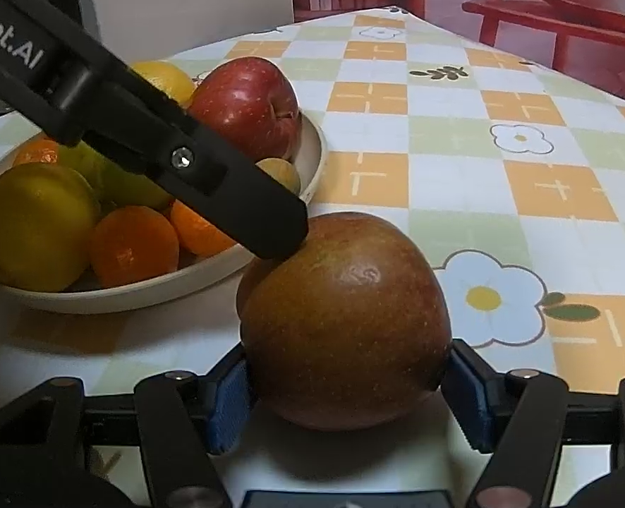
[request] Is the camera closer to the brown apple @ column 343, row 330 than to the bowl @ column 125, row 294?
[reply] Yes.
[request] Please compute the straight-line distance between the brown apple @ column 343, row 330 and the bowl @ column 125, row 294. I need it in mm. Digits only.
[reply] 96
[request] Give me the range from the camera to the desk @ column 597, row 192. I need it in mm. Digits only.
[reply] 250
